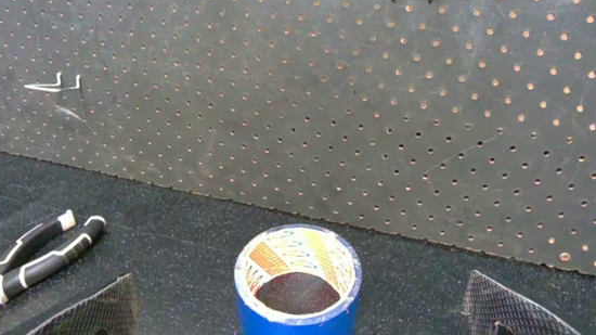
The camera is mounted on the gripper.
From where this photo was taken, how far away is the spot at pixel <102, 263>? 31.2 cm.
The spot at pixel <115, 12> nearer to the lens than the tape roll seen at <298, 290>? No.
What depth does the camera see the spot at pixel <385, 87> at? 31.4 cm.
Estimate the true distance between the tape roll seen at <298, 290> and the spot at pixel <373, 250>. 8.7 cm.
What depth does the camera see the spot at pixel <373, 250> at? 33.6 cm.
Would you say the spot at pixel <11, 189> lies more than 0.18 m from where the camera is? Yes.
